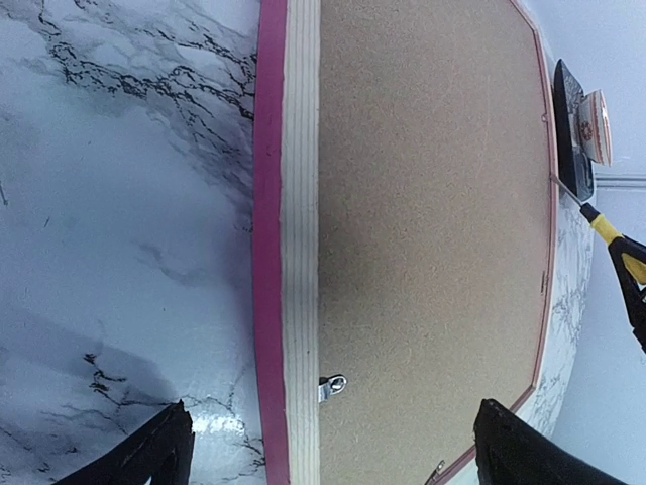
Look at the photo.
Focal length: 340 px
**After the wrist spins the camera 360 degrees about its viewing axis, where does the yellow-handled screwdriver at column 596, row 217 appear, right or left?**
right

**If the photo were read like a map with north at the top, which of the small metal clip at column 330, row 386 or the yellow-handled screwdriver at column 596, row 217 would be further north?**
the yellow-handled screwdriver

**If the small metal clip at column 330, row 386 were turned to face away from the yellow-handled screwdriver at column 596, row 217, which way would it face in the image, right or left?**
left

